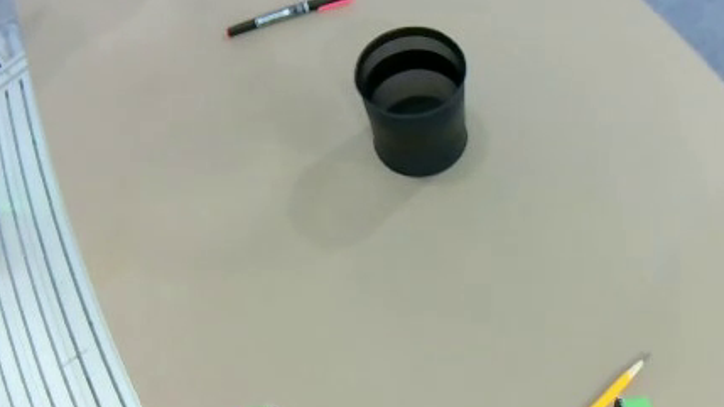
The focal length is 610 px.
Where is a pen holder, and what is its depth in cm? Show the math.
Position in the image: (412, 68)
Opposite edges: (409, 27), (412, 176)
Apparent size = sqrt((412 - 409)^2 + (176 - 27)^2) = 149 px
True size: about 12.2 cm
Distance from the camera = focal length * true size / apparent size = 610 * 12.2 / 149 = 49.9 cm
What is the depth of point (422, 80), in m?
0.503
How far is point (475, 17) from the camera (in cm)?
57.3
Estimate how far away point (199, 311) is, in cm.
48.6
